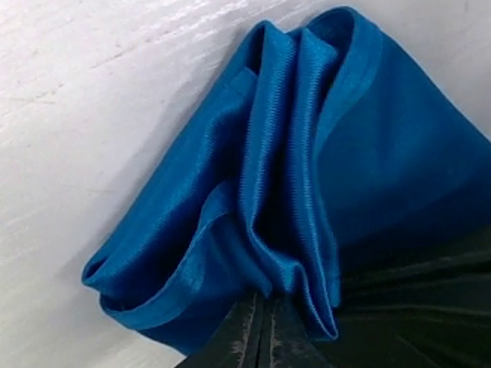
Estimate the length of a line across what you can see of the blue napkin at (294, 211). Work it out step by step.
Physical span: about 9.8 cm
Opposite edges: (157, 340), (431, 83)
Apparent span = sqrt((431 - 157)^2 + (340 - 83)^2) = 376 px
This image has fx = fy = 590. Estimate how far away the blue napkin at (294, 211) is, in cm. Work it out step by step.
Depth = focal length * physical span / apparent span = 590 * 9.8 / 376 = 15.4 cm
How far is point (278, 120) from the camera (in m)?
0.14
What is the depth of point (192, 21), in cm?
13.9
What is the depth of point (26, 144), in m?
0.14
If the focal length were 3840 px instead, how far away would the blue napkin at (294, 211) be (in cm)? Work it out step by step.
Depth = focal length * physical span / apparent span = 3840 * 9.8 / 376 = 100.1 cm
